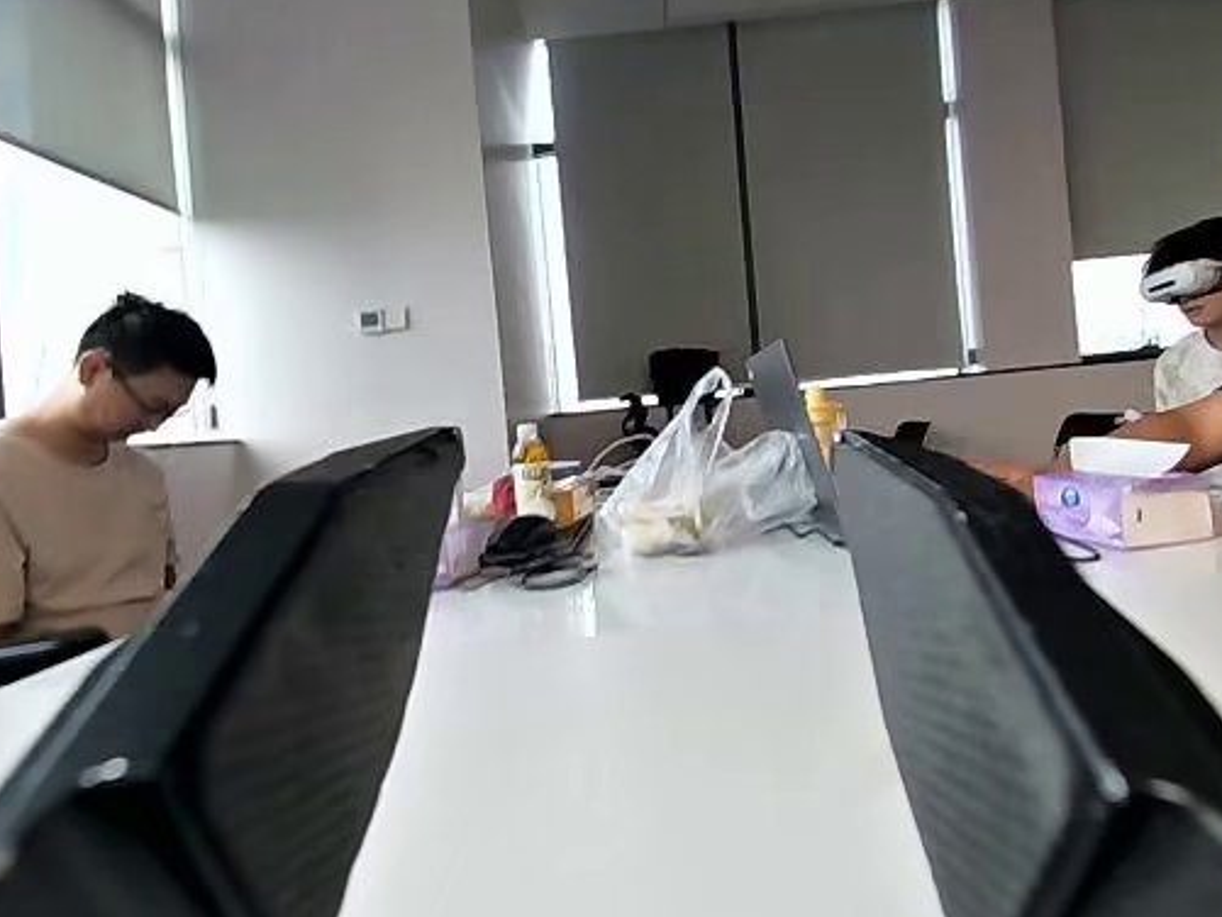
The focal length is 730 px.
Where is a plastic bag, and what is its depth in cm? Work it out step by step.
Location: (698, 493)
Edges: (649, 449), (757, 532)
Size in pixels = sqrt((757 - 649)^2 + (532 - 449)^2) = 136 px
True size ≈ 17.2 cm
Depth = focal length * true size / size in pixels = 730 * 17.2 / 136 = 92.3 cm
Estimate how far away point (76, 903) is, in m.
0.046
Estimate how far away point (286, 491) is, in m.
0.073
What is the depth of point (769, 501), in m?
0.929
